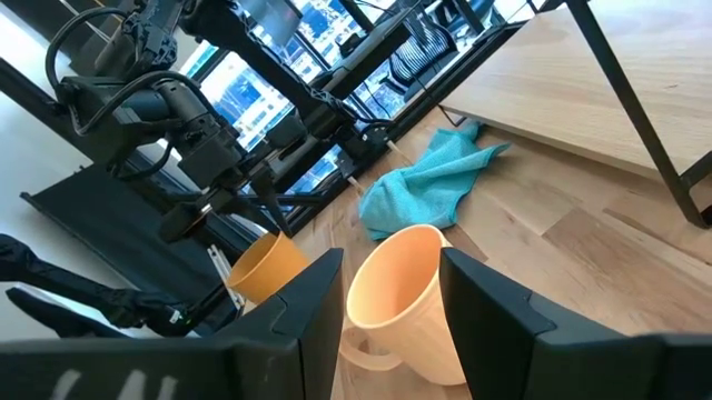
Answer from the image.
(1) Is distance camera to the surface at (x=336, y=89) smaller than 0.49 metres? True or false?
Solution: False
(2) How far away from the viewer does the surface at (x=335, y=20) sit? (Unit: m) Just the number.
Solution: 3.14
(3) How do the surface at (x=25, y=150) and the surface at (x=447, y=382) compare, which is closer to the camera?
Solution: surface at (x=447, y=382)
(4) I'd like to know how much farther the surface at (x=315, y=33) is than the surface at (x=310, y=219) from where the camera is. (Unit: m) Just the number.
Solution: 2.40
(5) Check whether the distance from the camera to the surface at (x=211, y=86) exceeds 8 metres. True or false?
Solution: False
